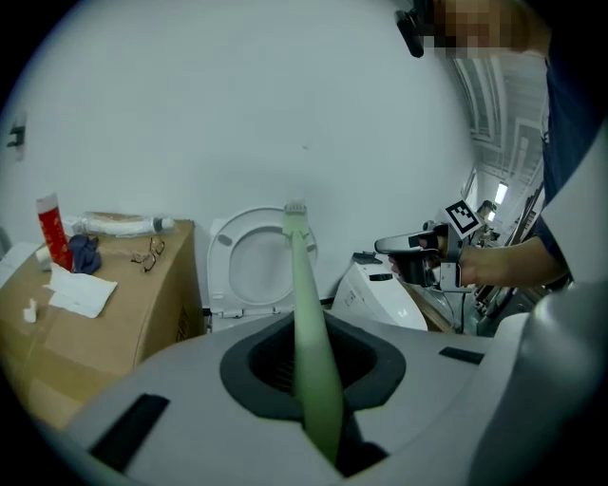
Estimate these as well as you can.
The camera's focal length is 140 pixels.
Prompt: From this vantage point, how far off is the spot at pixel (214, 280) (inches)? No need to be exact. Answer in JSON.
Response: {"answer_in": 15}

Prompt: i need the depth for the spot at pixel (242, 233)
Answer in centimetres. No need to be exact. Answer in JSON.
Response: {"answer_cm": 37}

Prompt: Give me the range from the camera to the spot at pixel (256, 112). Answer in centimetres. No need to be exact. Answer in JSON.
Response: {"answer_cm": 39}

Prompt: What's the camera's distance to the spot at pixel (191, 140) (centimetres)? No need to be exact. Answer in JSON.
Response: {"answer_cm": 35}

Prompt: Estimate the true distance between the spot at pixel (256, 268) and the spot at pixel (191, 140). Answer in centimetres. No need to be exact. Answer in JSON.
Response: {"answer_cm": 50}

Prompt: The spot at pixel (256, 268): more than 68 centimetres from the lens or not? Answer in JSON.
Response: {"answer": false}

